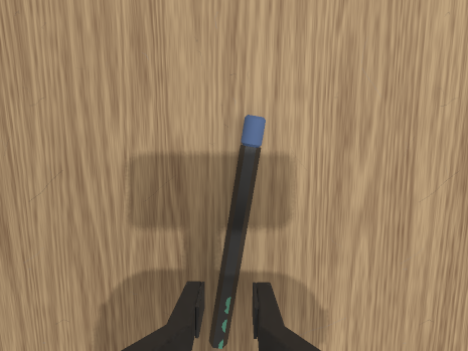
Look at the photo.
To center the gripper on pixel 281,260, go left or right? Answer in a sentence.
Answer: In this image, pixel 281,260 sits on the gripper's right.
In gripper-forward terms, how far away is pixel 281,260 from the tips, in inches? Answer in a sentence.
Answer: The forward distance from the fingertips along the gripper's axis to pixel 281,260 is 0.4 in.
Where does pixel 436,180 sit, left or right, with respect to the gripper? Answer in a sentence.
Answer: To grasp pixel 436,180, the jaws have to slide right.
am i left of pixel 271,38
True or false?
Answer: True.
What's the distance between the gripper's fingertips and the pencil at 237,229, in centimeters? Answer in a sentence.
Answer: Measured at the fingertips, my distance to the pencil at 237,229 is 2.7 cm.
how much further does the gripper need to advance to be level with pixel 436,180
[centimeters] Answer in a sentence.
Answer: For the fingertips to be even with pixel 436,180, the arm must advance 0.9 cm.
